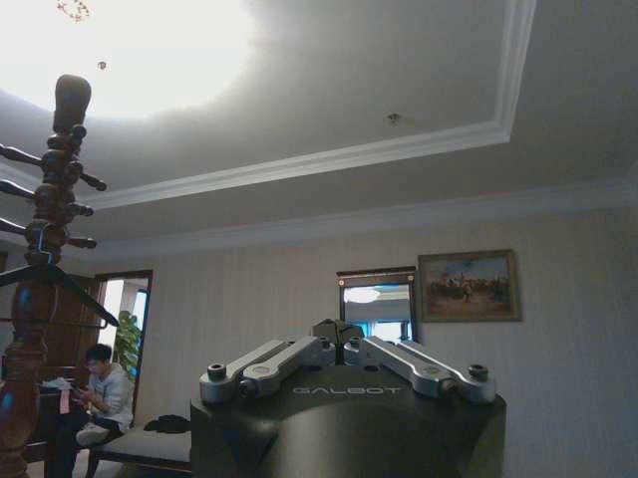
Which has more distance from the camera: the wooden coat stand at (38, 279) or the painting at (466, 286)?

The painting

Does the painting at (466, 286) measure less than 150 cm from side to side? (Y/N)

Y

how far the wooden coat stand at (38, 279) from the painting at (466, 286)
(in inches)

127.2 in

